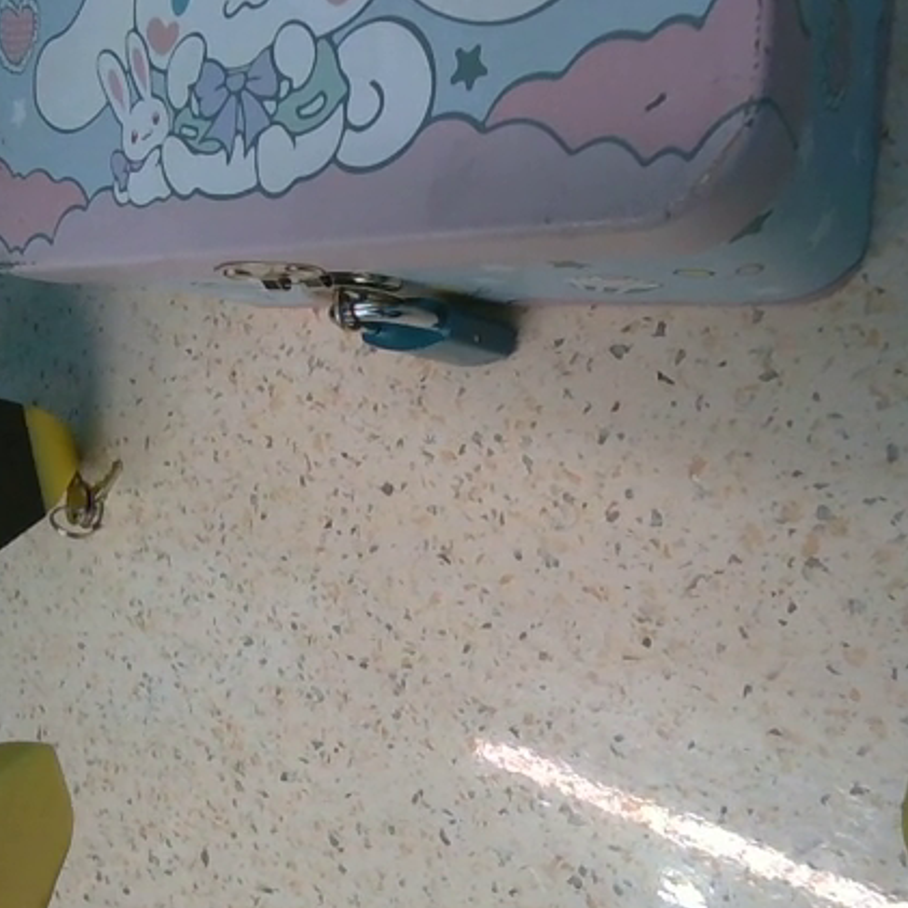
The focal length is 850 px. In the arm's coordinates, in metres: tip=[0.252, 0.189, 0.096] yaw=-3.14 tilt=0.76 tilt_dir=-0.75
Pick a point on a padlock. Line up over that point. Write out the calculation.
Padlock: at (425, 331)
Where the gripper would land: (738, 659)
Offset right in the image ≈ -0.053 m
Offset up in the image ≈ 0.066 m
Image right, in the arm's axes = (cos(yaw), sin(yaw)) = (cos(-3.14), sin(-3.14)) = (-1.000, -0.002)
Image up, in the arm's axes = (-sin(yaw), cos(yaw)) = (0.002, -1.000)
Move = offset right · image right + offset up · image up = -0.053 · (-1.000, -0.002) + 0.066 · (0.002, -1.000) = (0.053, -0.066) m
Goal = tip + move = (0.252, 0.189) + (0.053, -0.066) = (0.305, 0.123) m
Distance to move = √(0.053² + (-0.066)²) = 0.085 m
Lined up already (within 0.02 m)? 0.085 ≥ 0.02, so no
